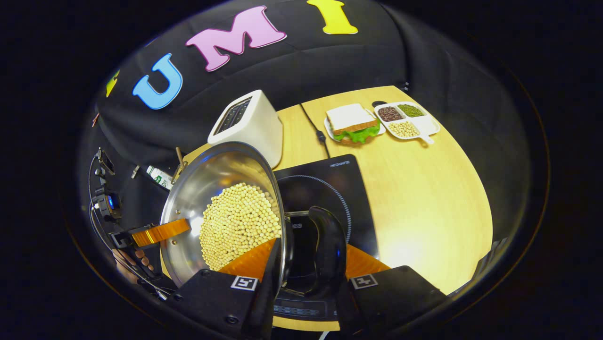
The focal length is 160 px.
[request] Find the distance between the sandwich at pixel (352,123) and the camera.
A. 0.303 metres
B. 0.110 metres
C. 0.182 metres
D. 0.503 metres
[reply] A
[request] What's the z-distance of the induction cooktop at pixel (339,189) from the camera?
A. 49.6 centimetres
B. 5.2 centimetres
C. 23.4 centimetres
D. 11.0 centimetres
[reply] C
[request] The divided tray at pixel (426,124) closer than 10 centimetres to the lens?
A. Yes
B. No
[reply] B
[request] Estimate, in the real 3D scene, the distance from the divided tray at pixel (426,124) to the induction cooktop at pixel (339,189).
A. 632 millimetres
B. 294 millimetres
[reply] B
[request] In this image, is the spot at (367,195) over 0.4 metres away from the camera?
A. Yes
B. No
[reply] B
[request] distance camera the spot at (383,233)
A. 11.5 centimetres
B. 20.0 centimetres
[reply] B
